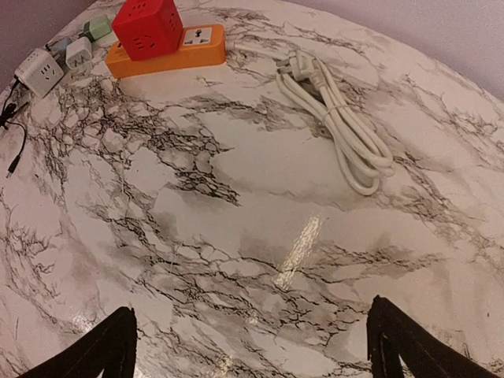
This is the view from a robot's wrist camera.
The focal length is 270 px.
- If someone named the wrong side of the white adapter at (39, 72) for the cube at (147, 27) from the camera's view, which side would a correction say: left or right? Answer in JSON.
- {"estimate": "right"}
- Is the cube at (147, 27) closer to the image's right edge than to its left edge? Answer in JSON.
- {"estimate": "no"}
- If a crop box centered on the orange power strip were slid until it was centered on the white adapter, would it slide right or left? Answer in JSON.
- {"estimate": "left"}
